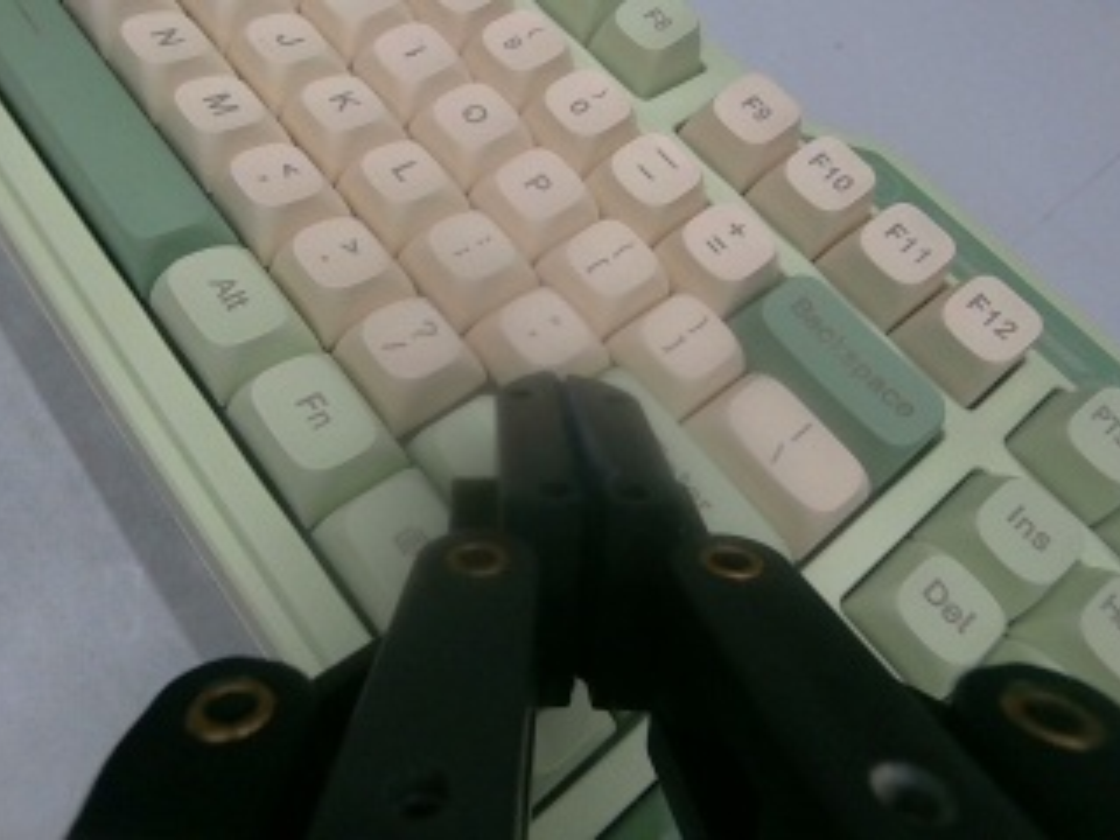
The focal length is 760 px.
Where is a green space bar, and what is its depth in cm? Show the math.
Location: (145, 204)
Endpoints: (42, 154), (127, 93)
Size in the image = sqrt((127 - 42)^2 + (154 - 93)^2) = 105 px
Physical size: about 1.8 cm
Depth = focal length * physical size / size in the image = 760 * 1.8 / 105 = 13.0 cm
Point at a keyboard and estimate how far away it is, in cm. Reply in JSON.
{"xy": [351, 208], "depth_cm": 13.1}
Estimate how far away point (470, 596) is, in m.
0.066
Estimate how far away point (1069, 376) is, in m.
0.137
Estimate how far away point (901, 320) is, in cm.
13.5
